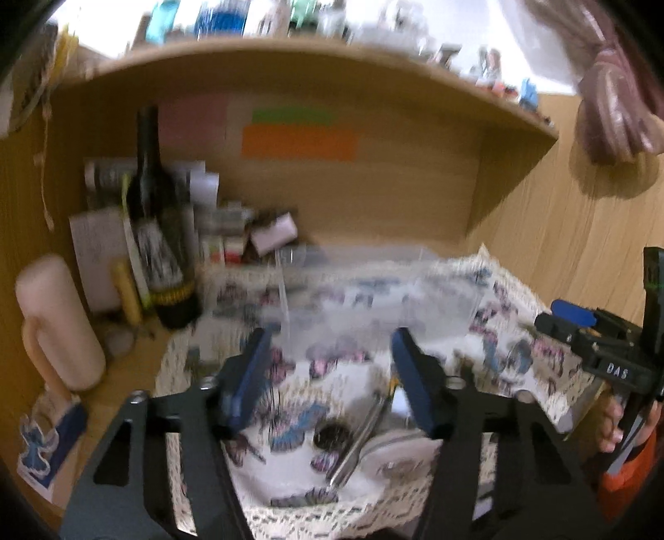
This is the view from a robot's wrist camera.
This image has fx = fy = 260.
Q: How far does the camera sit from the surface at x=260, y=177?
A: Roughly 42.4 cm.
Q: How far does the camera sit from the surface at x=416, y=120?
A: Roughly 43.3 cm.
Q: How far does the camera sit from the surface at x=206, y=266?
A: Roughly 34.1 cm.
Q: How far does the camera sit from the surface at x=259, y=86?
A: Roughly 32.4 cm.
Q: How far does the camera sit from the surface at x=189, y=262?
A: Roughly 30.9 cm.
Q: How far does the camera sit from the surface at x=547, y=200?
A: Roughly 33.9 cm.
